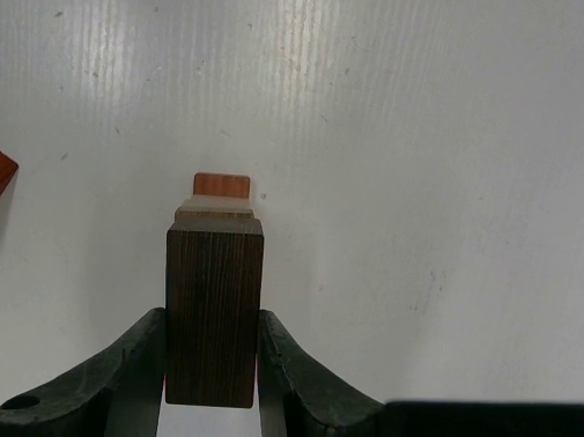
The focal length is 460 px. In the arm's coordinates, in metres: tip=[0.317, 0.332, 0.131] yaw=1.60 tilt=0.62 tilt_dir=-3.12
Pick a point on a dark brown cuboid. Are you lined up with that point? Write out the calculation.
Dark brown cuboid: pixel (215, 313)
Where the gripper would land if lowered vertically: (211, 319)
Error right in the image ≈ 0.001 m
Error up in the image ≈ 0.003 m
Image right, in the arm's axes = (cos(yaw), sin(yaw)) = (cos(1.60), sin(1.60)) = (-0.029, 1.000)
Image up, in the arm's axes = (-sin(yaw), cos(yaw)) = (-1.000, -0.029)
Move = error right * image right + error up * image up = 0.001 * (-0.029, 1.000) + 0.003 * (-1.000, -0.029) = (-0.003, 0.001) m
New position = tip + move = (0.317, 0.332) + (-0.003, 0.001) = (0.314, 0.333) m
Length of the move = sqrt((-0.003)^2 + 0.001^2) = 0.003 m
Lined up (within 0.02 m)? 0.003 < 0.02, so yes
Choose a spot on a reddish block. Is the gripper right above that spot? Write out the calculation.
Reddish block: pixel (221, 185)
Where the gripper would land if lowered vertically: (211, 319)
Error right in the image ≈ 0.001 m
Error up in the image ≈ 0.035 m
Image right, in the arm's axes = (cos(yaw), sin(yaw)) = (cos(1.60), sin(1.60)) = (-0.029, 1.000)
Image up, in the arm's axes = (-sin(yaw), cos(yaw)) = (-1.000, -0.029)
Move = error right * image right + error up * image up = 0.001 * (-0.029, 1.000) + 0.035 * (-1.000, -0.029) = (-0.035, 0.000) m
New position = tip + move = (0.317, 0.332) + (-0.035, 0.000) = (0.282, 0.332) m
Length of the move = sqrt((-0.035)^2 + 0.000^2) = 0.035 m
Lined up (within 0.02 m)? 0.035 >= 0.02, so no
